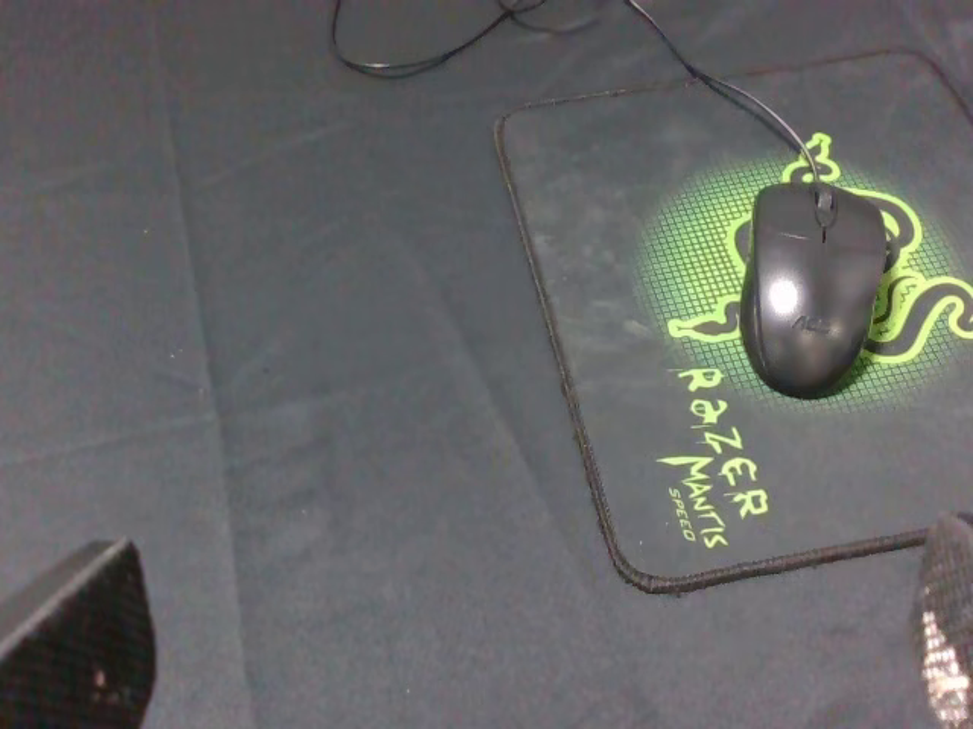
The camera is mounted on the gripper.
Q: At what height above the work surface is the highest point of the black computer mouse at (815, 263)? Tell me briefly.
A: It reaches 3.7 centimetres.
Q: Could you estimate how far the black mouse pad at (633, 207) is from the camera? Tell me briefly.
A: Estimated at 45.5 centimetres.
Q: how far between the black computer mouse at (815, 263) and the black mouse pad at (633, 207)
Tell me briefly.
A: It comes to 9.9 centimetres.
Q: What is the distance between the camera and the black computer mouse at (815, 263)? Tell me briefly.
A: It's 39.1 centimetres away.
